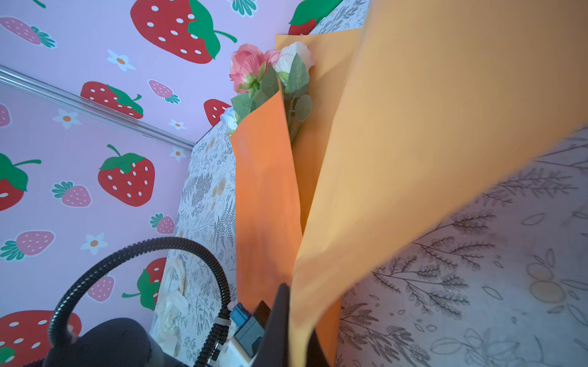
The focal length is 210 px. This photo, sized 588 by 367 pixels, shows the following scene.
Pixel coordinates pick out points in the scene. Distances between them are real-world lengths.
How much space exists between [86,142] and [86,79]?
19.9cm

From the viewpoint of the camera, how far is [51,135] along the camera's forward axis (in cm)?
64.8

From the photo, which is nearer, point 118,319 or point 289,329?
point 289,329

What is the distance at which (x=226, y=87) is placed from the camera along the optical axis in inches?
23.92

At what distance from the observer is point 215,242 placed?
1.538 feet

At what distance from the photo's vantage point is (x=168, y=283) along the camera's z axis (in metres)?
0.641

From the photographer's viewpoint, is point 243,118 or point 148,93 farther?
point 148,93

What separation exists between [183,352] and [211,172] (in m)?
0.411

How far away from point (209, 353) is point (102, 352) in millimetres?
82

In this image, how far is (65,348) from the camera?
153 mm

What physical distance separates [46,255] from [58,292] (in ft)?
0.349

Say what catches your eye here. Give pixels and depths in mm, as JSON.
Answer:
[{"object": "cream ribbon", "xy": [173, 295], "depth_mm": 548}]

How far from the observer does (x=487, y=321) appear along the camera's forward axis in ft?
0.440

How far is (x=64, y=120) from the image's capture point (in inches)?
26.57

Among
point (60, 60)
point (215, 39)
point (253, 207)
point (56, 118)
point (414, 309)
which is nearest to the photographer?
point (414, 309)

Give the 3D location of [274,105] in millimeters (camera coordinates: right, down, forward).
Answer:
(-22, -93, 278)

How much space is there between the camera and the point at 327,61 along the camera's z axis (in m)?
0.335

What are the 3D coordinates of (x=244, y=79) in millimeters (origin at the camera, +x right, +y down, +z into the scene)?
(-79, -162, 358)
